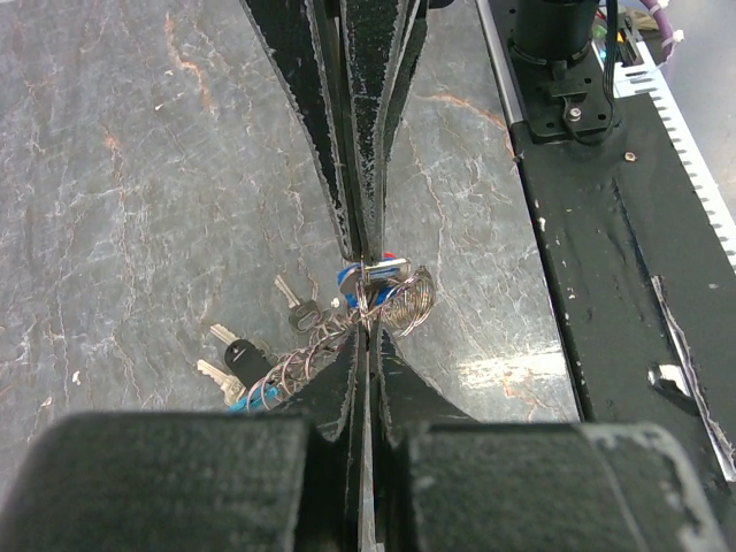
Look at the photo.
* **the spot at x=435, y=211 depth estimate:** 34.9 cm
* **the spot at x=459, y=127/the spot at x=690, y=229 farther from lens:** the spot at x=459, y=127
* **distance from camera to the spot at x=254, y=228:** 36.6 cm
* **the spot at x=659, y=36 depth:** 39.0 cm
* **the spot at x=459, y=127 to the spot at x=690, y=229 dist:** 18.8 cm
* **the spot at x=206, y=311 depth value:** 34.1 cm
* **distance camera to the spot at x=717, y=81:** 36.0 cm
